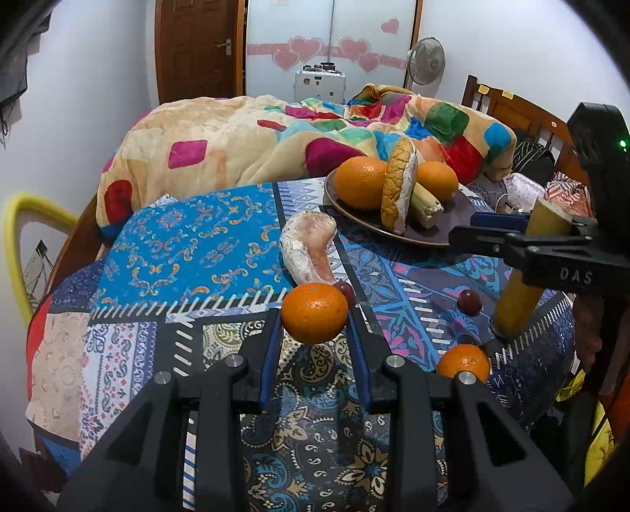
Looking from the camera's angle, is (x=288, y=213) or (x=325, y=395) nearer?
(x=325, y=395)

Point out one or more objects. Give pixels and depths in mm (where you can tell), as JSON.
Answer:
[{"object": "peeled pomelo segment", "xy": [311, 248], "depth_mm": 200}, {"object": "colourful quilt", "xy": [276, 138], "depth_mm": 512}, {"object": "wooden headboard", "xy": [524, 114]}, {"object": "yellow sugarcane stick", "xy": [516, 305], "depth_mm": 129}]

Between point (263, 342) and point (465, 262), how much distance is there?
0.219 metres

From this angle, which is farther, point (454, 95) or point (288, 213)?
point (454, 95)

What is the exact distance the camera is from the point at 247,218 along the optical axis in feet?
0.825

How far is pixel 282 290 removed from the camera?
18.6 centimetres

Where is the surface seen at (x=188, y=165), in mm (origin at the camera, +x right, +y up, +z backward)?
(-270, 187, -439)

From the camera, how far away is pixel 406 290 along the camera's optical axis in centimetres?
18.9

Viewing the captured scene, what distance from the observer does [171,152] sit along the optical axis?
1.470ft

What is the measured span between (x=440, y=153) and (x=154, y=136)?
77.3cm

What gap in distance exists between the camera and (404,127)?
2.425ft

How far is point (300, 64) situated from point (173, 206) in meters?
1.948

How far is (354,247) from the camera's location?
0.224m

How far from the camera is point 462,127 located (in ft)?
1.845

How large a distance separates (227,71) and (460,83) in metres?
2.127

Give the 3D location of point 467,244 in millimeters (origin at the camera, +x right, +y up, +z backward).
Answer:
(105, 6, -144)

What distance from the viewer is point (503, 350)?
0.463 feet
